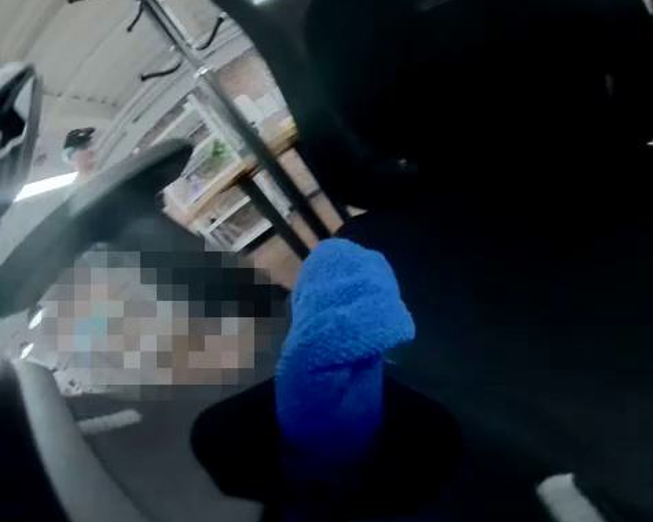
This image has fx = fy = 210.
Operator: Along the viewing direction, how far away is the cloth near (337, 335)?
[A] 13 centimetres
[B] 7 centimetres
Robot: [B]
Operator: What's the length of the vector from point (331, 438) to the cloth near (337, 335)?
[A] 4 centimetres
[B] 10 centimetres
[C] 7 centimetres
Robot: [A]
Operator: Who's closer to the camera, point (364, 232) or point (172, 165)?
[A] point (172, 165)
[B] point (364, 232)
Robot: [A]
Operator: is the camera less than 5 centimetres away from point (301, 374)
[A] No
[B] Yes
Robot: [A]
Operator: Estimate the camera's range to point (164, 136).
[A] 188 centimetres
[B] 320 centimetres
Robot: [A]
Operator: Which of point (323, 438) and point (242, 202) is at the greater distance from the camera?
[A] point (242, 202)
[B] point (323, 438)
Robot: [A]
Operator: Next, the distance between point (242, 202) and point (301, 374).
[A] 613 centimetres
[B] 148 centimetres
[C] 301 centimetres
Robot: [C]
